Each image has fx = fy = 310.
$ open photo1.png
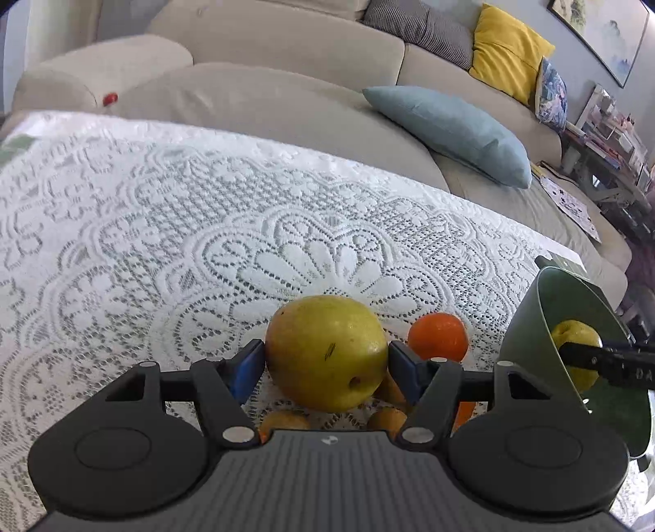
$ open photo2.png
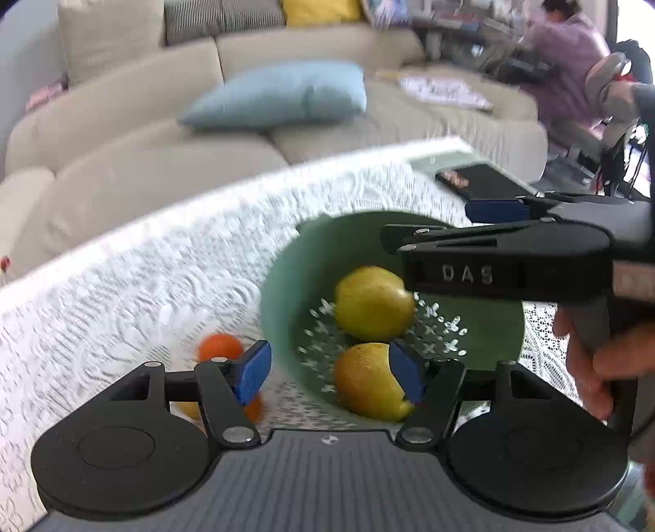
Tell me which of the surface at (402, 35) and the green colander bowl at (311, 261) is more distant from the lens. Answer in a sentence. Out of the surface at (402, 35) and the green colander bowl at (311, 261), the one further from the camera is the surface at (402, 35).
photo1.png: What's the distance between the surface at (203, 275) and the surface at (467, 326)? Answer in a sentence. The Euclidean distance from the surface at (203, 275) to the surface at (467, 326) measures 0.229 m.
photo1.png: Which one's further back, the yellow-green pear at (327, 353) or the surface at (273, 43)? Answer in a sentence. Between the yellow-green pear at (327, 353) and the surface at (273, 43), the one lying at greater depth is the surface at (273, 43).
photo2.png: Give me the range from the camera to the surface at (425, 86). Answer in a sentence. Relative to the camera, the surface at (425, 86) sits at a depth of 0.910 m.
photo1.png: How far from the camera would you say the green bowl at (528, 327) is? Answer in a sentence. The z-distance from the camera to the green bowl at (528, 327) is 0.174 m.
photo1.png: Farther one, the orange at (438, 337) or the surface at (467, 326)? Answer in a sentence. Ranking the orange at (438, 337) and the surface at (467, 326) by depth, the farther comes out as the surface at (467, 326).
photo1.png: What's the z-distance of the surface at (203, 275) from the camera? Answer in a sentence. The surface at (203, 275) has a depth from the camera of 0.210 m.
